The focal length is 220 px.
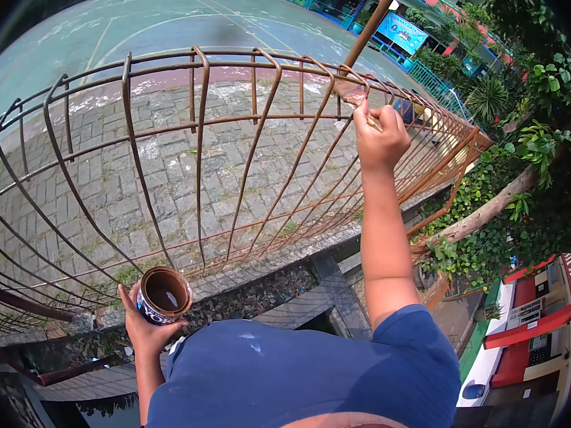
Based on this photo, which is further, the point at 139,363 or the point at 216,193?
the point at 216,193

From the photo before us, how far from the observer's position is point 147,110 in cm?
135.9

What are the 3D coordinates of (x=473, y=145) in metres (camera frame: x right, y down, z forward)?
(1.258, -0.465, 1.013)

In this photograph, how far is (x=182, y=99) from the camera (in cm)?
152.2

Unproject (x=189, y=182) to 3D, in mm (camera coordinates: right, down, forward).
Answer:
(-583, -194, 1240)

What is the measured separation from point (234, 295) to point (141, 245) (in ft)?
2.301

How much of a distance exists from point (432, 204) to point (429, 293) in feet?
4.750

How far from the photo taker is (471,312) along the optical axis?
3597 millimetres

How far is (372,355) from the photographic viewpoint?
211 millimetres

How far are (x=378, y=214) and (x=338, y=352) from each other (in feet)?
0.722

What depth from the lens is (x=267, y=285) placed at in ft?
5.127

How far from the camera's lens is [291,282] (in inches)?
64.82

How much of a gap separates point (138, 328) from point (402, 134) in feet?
1.749

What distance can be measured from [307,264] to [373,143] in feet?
5.025

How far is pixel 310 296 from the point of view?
1.530m

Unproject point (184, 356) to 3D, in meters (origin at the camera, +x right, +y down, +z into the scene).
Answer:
(-0.170, 0.239, 0.283)

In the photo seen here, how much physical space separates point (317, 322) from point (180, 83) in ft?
8.090

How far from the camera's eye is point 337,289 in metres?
1.605

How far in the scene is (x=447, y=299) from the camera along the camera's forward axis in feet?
10.662

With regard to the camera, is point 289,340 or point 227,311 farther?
point 227,311
